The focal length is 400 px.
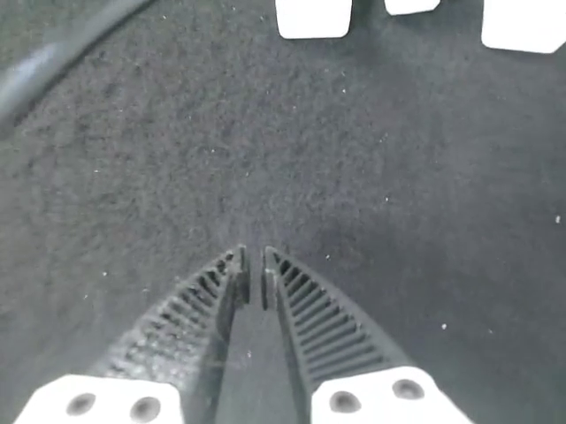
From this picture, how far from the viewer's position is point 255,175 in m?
0.164

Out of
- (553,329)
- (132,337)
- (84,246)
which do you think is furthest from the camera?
(84,246)

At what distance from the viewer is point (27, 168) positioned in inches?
6.87

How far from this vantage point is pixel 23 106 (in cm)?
18.1

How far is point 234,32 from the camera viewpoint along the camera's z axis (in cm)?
17.8

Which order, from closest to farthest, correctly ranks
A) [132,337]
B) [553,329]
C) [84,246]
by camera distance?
1. [132,337]
2. [553,329]
3. [84,246]

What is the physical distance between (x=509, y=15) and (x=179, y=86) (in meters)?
0.136

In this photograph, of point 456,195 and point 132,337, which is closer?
point 132,337

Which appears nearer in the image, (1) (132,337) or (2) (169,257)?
(1) (132,337)

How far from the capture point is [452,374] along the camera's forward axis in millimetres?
142

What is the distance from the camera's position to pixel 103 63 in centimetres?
18.1

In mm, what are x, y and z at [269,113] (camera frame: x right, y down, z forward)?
(-4, -39, 169)

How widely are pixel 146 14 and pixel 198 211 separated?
0.315 ft

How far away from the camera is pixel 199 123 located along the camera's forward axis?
17.1cm

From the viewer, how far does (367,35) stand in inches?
6.75

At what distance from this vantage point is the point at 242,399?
14.7cm

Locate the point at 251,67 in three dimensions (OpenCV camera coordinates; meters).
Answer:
(-0.011, -0.060, 0.174)

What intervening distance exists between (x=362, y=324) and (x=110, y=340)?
10.8 centimetres

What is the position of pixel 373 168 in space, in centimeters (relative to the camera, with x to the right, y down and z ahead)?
(3.8, -1.5, 16.0)

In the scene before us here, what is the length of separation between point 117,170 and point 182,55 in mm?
58

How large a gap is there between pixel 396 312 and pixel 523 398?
50mm

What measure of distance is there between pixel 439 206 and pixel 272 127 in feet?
0.240

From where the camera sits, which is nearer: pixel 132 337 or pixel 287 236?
pixel 132 337
